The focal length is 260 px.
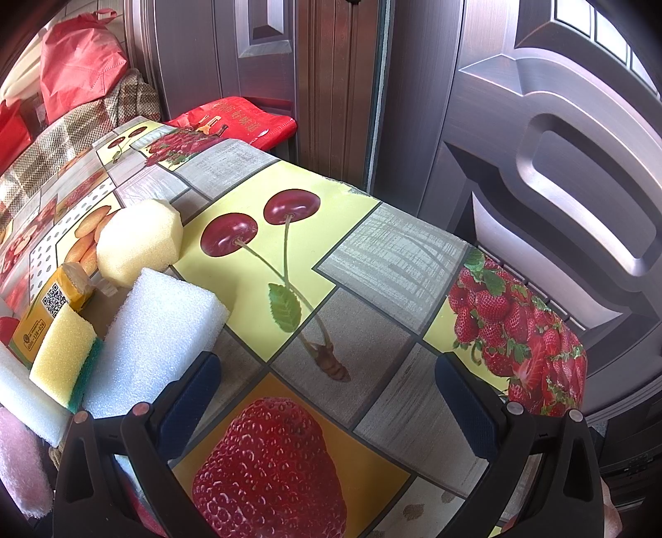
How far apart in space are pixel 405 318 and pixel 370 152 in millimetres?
247

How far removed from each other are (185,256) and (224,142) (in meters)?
0.152

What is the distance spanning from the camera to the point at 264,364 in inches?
4.37

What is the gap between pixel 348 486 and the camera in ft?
0.264

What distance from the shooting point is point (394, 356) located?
11.2 cm

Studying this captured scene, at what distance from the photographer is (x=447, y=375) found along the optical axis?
92 mm

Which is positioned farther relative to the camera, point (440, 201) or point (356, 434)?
point (440, 201)

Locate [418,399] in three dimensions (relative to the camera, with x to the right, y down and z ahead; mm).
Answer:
(41, 53, 101)

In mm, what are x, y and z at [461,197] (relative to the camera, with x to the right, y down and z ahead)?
(222, -138, 366)

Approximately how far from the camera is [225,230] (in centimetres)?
15.9

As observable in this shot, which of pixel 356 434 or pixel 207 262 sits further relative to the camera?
pixel 207 262

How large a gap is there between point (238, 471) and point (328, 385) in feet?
0.190

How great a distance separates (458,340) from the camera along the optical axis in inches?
4.51

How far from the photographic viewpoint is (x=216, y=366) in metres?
0.100

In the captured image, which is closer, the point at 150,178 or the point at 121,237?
the point at 121,237

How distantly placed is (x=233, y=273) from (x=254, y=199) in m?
0.066

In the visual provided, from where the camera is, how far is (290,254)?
145mm

